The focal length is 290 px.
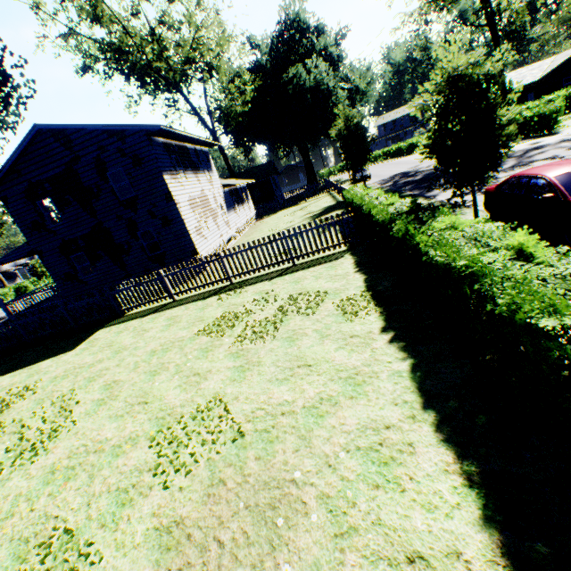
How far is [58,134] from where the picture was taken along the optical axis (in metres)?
15.5

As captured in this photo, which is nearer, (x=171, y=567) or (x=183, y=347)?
(x=171, y=567)

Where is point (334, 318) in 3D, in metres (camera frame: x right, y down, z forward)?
(1.27, 0.87, 7.46)

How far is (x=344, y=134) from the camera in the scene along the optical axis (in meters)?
25.5

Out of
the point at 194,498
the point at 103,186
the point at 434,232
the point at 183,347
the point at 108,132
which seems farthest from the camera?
the point at 103,186

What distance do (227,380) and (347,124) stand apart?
2563 cm

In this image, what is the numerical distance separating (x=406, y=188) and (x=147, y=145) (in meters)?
17.8

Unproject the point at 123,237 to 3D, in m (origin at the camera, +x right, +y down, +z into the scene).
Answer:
(-9.90, -2.92, 17.45)

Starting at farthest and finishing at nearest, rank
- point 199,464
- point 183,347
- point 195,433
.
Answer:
point 183,347, point 195,433, point 199,464

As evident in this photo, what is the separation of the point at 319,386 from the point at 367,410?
1.06m

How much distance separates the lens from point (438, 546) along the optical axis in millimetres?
2797

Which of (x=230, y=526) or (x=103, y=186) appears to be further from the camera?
(x=103, y=186)

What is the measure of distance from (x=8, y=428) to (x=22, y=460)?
93.7 inches

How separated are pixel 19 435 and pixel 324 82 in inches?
1942

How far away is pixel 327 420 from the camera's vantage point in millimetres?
4586

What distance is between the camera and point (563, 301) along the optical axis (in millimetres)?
2740

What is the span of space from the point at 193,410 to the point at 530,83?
2114 inches

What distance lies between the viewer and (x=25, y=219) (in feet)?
57.3

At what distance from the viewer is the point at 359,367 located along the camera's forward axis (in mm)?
5484

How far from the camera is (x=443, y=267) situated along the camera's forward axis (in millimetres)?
4961

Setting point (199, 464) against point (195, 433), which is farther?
point (195, 433)

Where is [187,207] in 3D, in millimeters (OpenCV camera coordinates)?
(-6068, -4849, 17734)

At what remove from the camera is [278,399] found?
5.40 metres
